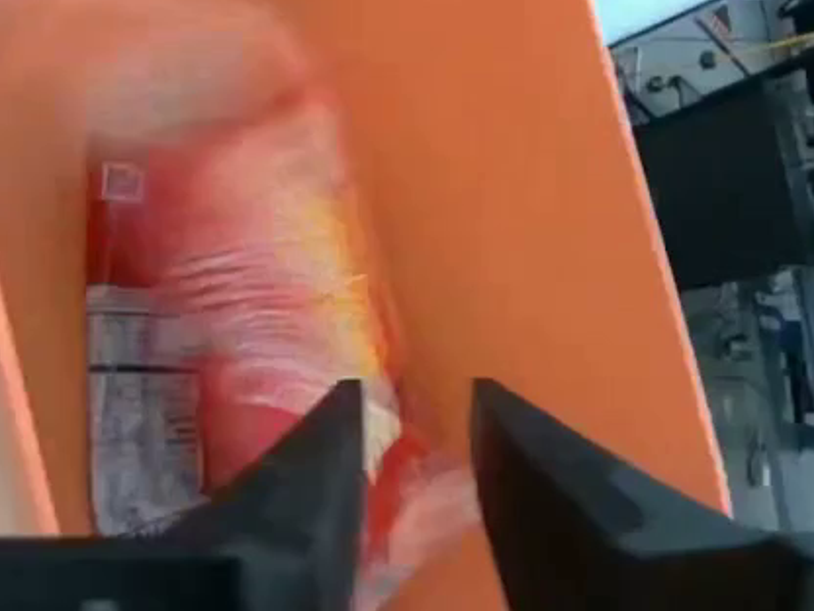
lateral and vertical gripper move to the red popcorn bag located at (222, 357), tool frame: Left: 2.1 in; down: 1.2 in.
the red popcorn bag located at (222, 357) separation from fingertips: 4.0 in.
